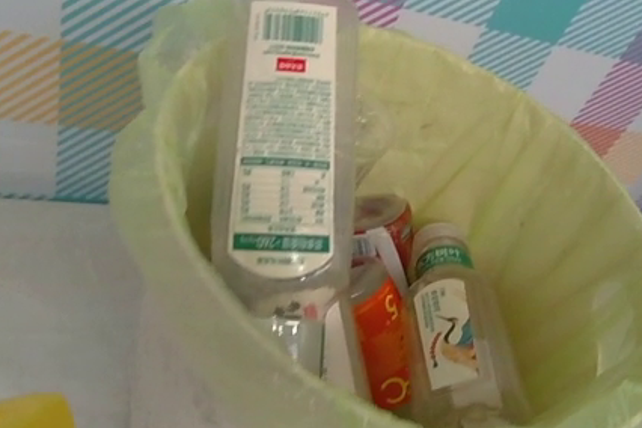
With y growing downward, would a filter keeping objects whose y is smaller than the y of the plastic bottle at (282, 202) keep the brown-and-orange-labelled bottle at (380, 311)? no
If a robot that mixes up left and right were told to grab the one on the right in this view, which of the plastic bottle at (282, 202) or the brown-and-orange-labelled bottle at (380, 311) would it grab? the plastic bottle
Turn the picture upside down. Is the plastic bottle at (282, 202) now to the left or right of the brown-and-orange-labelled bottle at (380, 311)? right
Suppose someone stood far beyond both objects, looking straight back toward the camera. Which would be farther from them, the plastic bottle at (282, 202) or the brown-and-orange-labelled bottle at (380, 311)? the plastic bottle
